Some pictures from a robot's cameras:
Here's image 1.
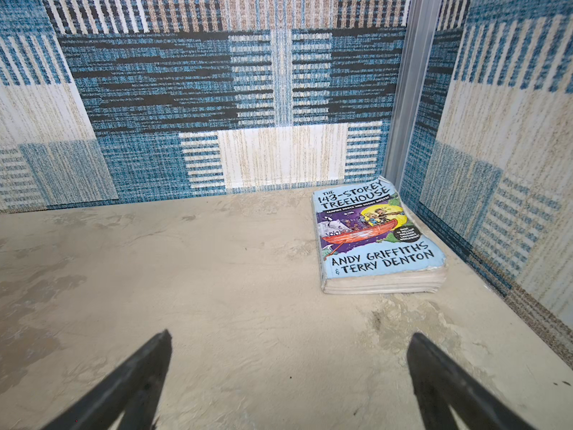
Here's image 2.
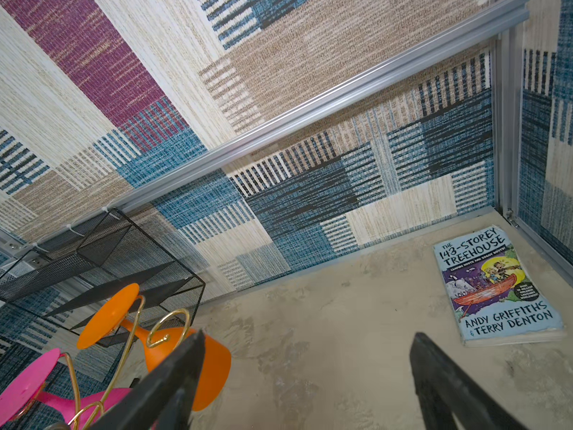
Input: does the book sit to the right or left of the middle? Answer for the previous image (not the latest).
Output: Right.
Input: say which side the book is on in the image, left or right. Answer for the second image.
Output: Right.
